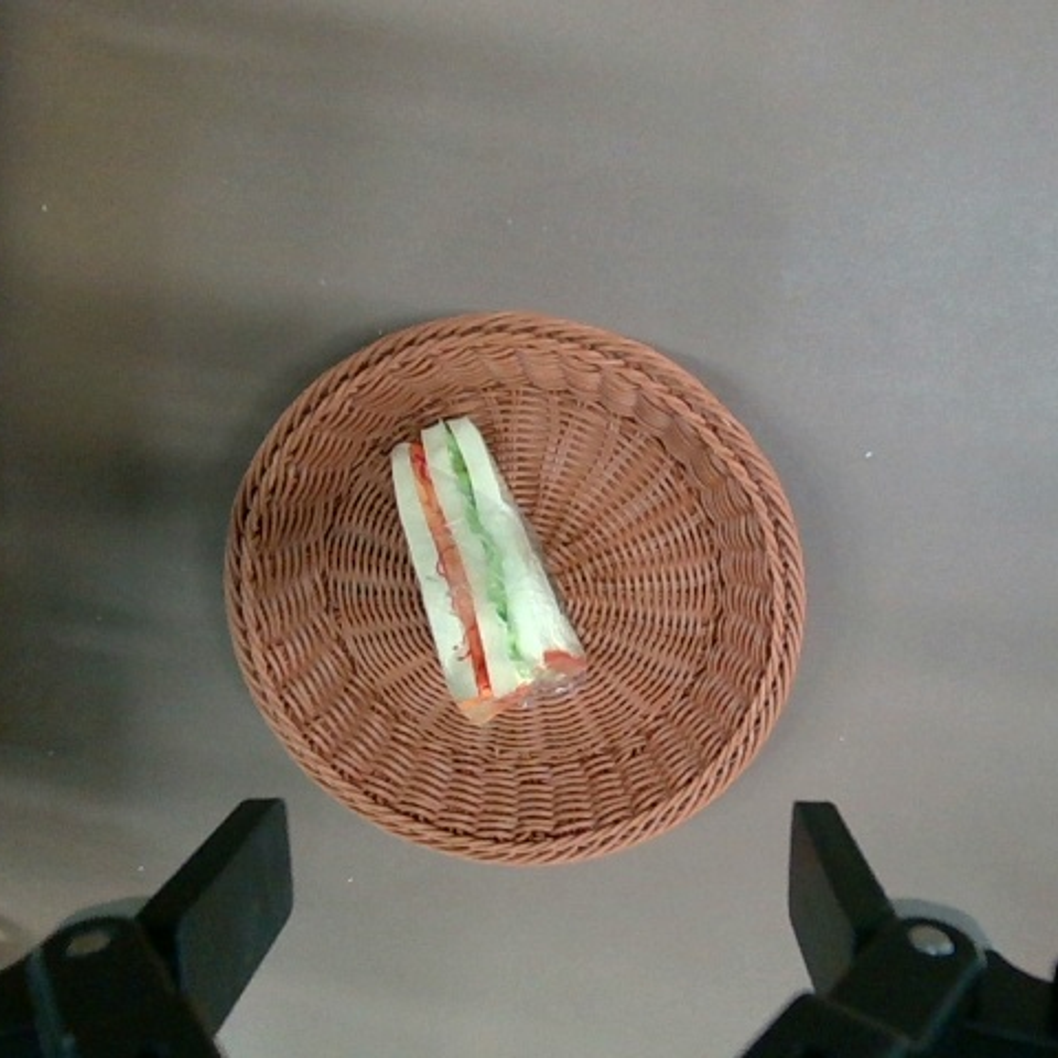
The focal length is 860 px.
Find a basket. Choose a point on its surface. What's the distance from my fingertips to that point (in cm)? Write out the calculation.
Where the fingertips would meet: pixel (546, 814), depth ~ 16.3 cm
Basket: pixel (668, 728), depth ~ 47.5 cm
Ahead = object depth - fingertip depth = 47.5 - 16.3 = 31.2 cm
Right of the fingertips ~ 4.5 cm
Down from the fingertips ~ 5.2 cm
Straight-line distance = sqrt(ahead**2 + right**2 + down**2) = sqrt(31.2**2 + 4.5**2 + 5.2**2) = 31.9 cm
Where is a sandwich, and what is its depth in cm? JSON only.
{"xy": [481, 569], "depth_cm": 39.5}
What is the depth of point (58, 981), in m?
0.096
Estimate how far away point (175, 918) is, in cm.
11.2
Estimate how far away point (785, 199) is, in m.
0.428
